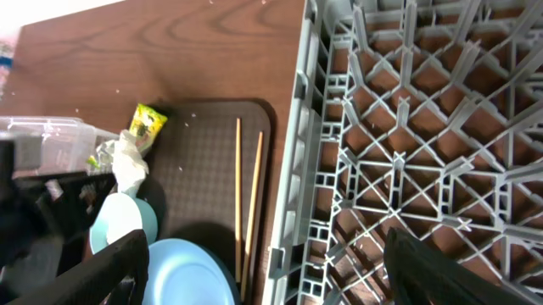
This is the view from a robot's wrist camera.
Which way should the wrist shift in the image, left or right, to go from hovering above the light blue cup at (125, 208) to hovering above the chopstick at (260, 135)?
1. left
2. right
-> 2
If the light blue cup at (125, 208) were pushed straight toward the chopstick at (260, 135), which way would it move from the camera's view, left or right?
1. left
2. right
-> 2
